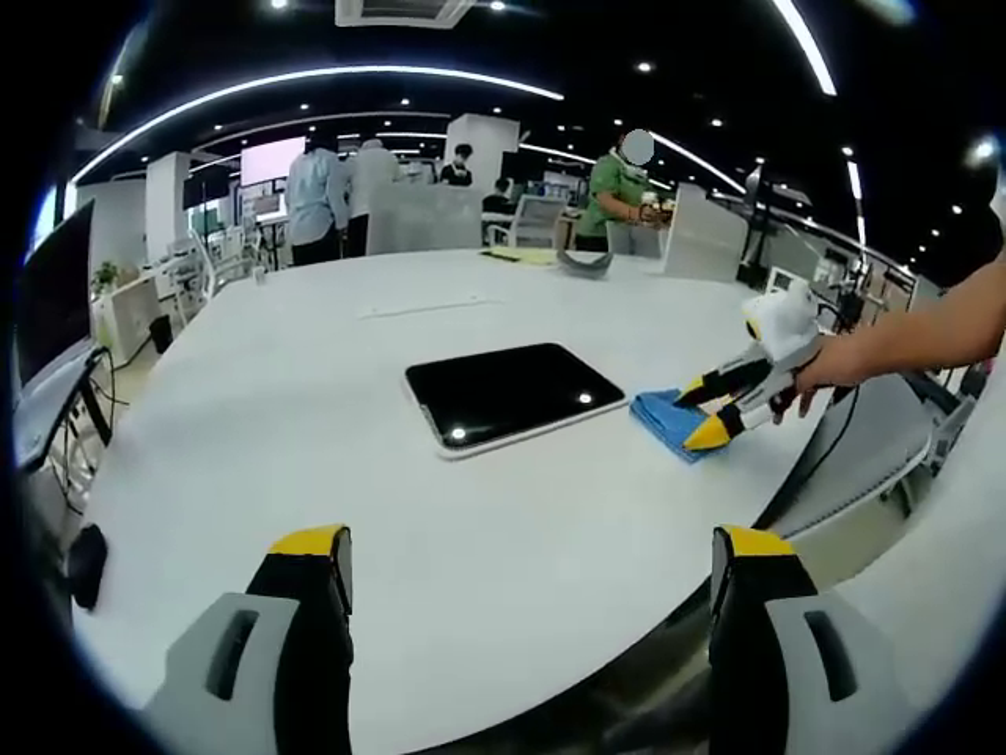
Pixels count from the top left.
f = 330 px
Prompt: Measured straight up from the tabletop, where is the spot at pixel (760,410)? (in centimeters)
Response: Measured up from the tabletop, the spot at pixel (760,410) is at 7.2 cm.

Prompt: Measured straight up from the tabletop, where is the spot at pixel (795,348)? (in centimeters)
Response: The spot at pixel (795,348) is 14.3 cm above the tabletop.

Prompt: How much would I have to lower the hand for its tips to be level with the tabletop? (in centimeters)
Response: To bring its tips level with the tabletop, the hand must descend 10.7 cm.

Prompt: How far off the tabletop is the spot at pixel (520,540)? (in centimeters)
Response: Relative to the tabletop, the height of the spot at pixel (520,540) is 0.0 cm.

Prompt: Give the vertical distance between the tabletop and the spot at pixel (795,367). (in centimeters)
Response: Measured up from the tabletop, the spot at pixel (795,367) is at 12.3 cm.

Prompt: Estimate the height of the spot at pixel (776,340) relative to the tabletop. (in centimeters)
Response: The spot at pixel (776,340) is 14.1 cm above the tabletop.

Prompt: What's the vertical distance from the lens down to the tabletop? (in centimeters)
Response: The camera is 21.5 cm above the tabletop.

